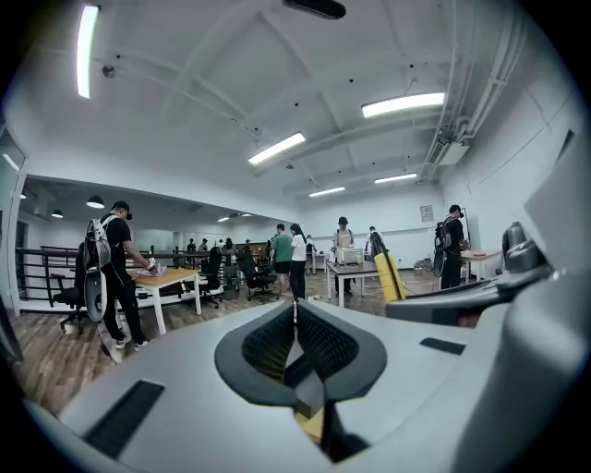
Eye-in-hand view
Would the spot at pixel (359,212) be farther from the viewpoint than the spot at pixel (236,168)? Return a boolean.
true
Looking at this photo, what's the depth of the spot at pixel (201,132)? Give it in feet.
Roughly 7.1 feet.
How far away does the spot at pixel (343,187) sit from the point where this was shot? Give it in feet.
12.8 feet or so.
